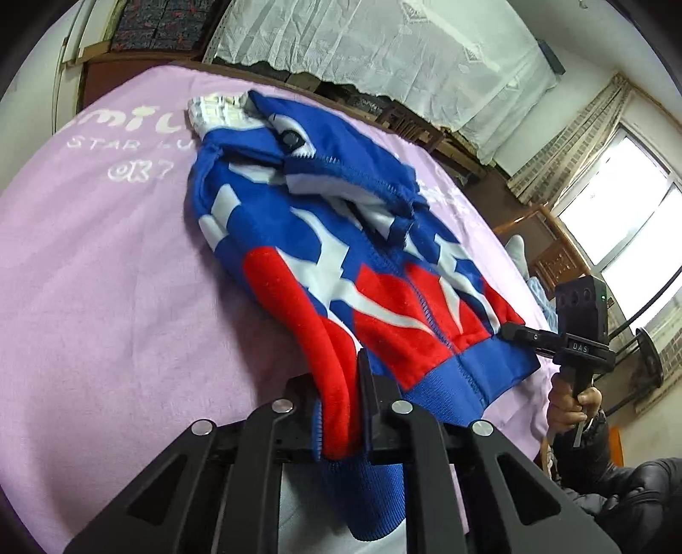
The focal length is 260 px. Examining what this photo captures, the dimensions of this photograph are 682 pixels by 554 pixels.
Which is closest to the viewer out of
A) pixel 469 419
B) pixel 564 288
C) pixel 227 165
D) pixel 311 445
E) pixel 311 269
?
pixel 311 445

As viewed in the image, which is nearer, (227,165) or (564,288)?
(227,165)

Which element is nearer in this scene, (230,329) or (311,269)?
(230,329)

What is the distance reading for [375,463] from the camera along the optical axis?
2.54 inches

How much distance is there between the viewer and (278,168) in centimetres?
23.3

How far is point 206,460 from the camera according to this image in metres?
0.05

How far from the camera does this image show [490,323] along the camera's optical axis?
0.23 metres

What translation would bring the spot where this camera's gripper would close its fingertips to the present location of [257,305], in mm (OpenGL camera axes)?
(-47, 26, -10)

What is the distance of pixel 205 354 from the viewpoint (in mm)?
107

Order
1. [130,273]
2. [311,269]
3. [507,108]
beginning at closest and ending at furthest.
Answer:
1. [130,273]
2. [311,269]
3. [507,108]

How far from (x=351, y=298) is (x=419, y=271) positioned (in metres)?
0.10

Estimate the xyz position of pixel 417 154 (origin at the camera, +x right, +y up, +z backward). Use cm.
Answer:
(22.9, 41.3, -70.4)

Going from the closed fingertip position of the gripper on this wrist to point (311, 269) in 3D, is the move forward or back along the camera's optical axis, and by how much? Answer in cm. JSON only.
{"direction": "forward", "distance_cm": 4.2}

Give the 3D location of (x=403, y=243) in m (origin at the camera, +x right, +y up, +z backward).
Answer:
(0.060, 0.046, -0.250)

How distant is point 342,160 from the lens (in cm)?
27.2

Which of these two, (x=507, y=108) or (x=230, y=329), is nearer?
(x=230, y=329)

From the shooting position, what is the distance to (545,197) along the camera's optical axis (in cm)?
118.1

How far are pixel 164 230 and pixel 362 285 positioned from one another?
142mm

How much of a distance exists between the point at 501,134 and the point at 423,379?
6.213 feet

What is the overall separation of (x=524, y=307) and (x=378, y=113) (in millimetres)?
1275

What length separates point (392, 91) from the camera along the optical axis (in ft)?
3.47

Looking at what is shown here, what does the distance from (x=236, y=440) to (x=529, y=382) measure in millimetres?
344

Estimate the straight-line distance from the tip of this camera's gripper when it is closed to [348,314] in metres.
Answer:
0.04

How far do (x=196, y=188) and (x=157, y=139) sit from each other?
114 millimetres

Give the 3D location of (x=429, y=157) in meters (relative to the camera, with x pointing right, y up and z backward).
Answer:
(0.277, 0.421, -0.728)

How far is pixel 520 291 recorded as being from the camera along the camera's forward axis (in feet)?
1.50

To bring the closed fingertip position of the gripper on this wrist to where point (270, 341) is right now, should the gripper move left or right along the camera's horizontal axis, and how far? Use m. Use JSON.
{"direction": "left", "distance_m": 0.038}
